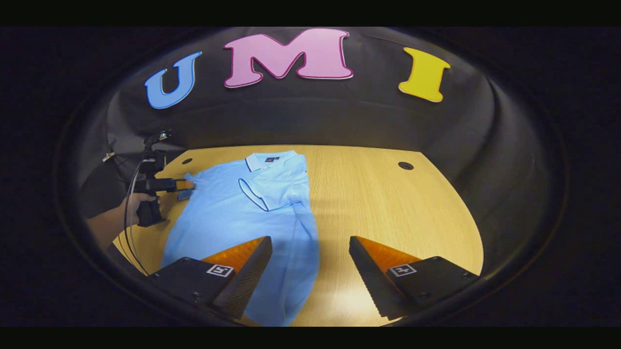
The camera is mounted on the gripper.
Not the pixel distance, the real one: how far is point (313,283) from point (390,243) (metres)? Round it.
About 0.17 m, straight-line.
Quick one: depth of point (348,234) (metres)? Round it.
I'd estimate 0.26 m.
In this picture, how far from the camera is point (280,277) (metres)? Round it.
Looks like 0.19 m.
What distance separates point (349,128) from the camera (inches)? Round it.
Maybe 20 in.
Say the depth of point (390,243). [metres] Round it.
I'd estimate 0.23 m.
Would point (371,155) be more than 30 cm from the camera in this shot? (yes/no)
yes
